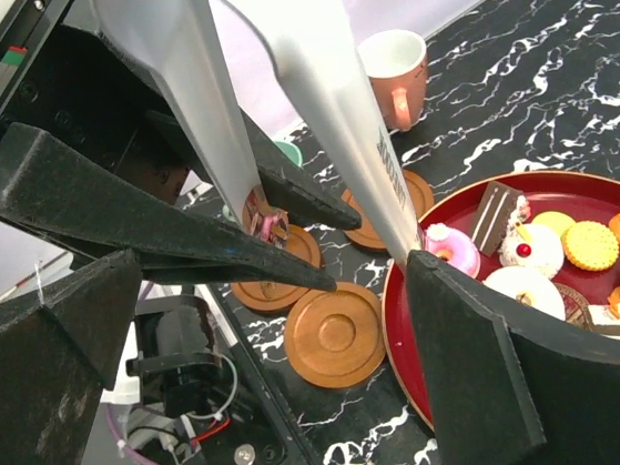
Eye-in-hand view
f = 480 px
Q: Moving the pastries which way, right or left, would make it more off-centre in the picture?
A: right
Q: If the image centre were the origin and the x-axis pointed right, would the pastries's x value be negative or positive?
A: positive
